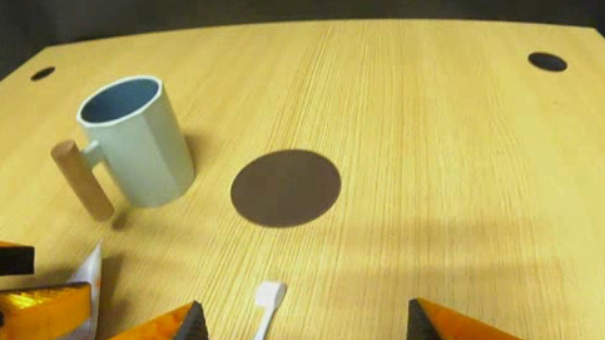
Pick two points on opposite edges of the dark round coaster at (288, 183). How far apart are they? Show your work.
Physical size ≈ 7.6 cm
Edges: (231, 188), (338, 188)
Size in pixels = 338 - 231 = 107 px
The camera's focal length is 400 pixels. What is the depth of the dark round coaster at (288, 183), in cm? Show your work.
Depth = focal length × physical size / size in pixels = 400 × 7.6 / 107 = 28.4 cm
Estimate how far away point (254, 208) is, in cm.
25.8
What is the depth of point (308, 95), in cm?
38.0
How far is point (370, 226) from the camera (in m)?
0.237
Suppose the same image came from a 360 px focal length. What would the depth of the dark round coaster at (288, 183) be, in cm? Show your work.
Depth = focal length × physical size / size in pixels = 360 × 7.6 / 107 = 25.6 cm
